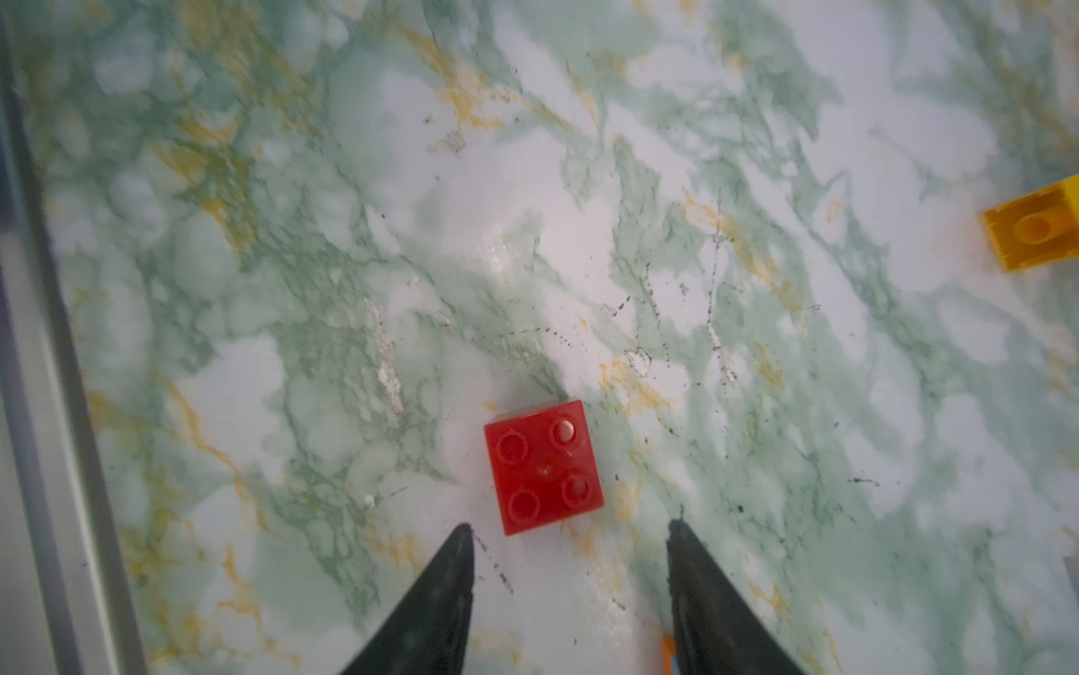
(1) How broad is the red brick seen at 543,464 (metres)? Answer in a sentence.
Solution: I'd say 0.032m.
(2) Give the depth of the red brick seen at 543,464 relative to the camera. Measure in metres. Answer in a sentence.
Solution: It's roughly 0.118m from the lens.
